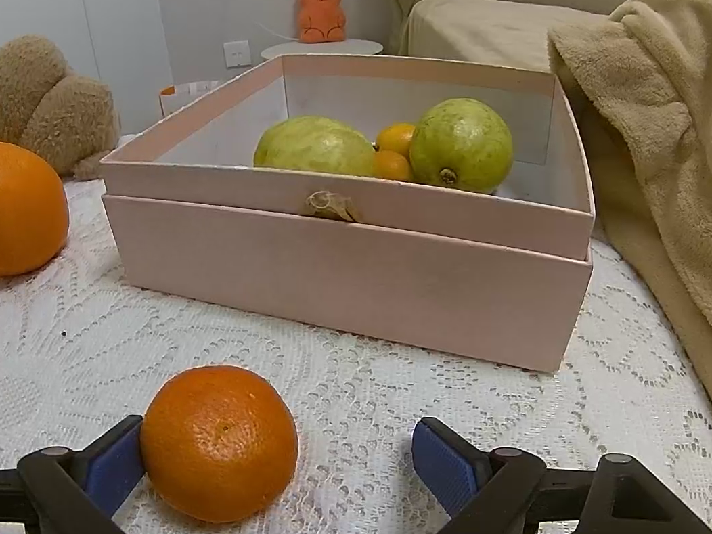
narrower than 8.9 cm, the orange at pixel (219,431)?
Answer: yes
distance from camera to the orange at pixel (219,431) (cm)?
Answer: Around 13.1 cm.
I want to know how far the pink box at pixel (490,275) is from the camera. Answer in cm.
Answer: Depth: 16.0 cm.
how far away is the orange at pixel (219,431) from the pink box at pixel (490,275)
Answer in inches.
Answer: Close to 4.0 in.
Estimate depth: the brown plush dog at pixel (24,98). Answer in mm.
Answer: Estimated at 310 mm.
